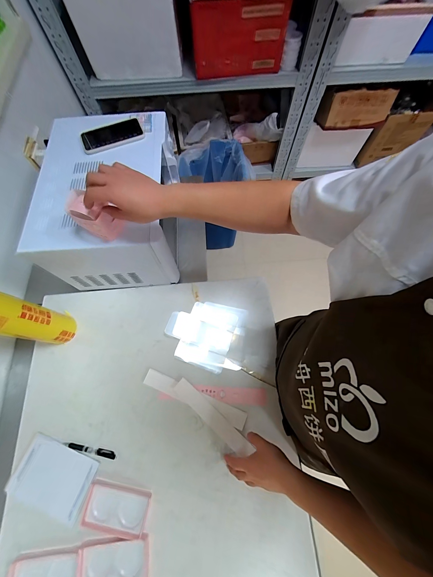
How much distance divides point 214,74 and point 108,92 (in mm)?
558

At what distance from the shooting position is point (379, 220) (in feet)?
0.738

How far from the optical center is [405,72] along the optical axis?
1.195 meters

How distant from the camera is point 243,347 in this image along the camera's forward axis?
0.655 m

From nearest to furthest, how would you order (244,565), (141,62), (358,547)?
(358,547)
(244,565)
(141,62)

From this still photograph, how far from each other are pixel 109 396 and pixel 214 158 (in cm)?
137.0

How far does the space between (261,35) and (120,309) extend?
4.128ft

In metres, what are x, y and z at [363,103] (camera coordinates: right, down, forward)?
(0.833, -1.049, 1.282)

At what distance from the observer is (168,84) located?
1127 millimetres

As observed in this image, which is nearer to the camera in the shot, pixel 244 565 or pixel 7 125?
pixel 244 565

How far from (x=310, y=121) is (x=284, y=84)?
29.0 cm

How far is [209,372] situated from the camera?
627 millimetres

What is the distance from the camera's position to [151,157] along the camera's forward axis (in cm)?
62.1

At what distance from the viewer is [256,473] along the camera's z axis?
460 millimetres

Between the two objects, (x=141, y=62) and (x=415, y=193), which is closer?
(x=415, y=193)

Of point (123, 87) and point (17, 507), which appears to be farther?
point (123, 87)

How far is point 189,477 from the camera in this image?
55.9 cm

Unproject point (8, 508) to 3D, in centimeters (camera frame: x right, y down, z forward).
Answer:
(-49.9, 52.7, 54.3)

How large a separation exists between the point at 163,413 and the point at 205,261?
18.37 inches

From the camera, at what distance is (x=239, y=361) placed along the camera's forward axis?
2.099 ft

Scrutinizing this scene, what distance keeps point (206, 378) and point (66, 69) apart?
1.449 metres

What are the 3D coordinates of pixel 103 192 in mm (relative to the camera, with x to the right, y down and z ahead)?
(-188, -158, 375)

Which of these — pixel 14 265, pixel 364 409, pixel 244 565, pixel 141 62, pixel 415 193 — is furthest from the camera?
pixel 141 62
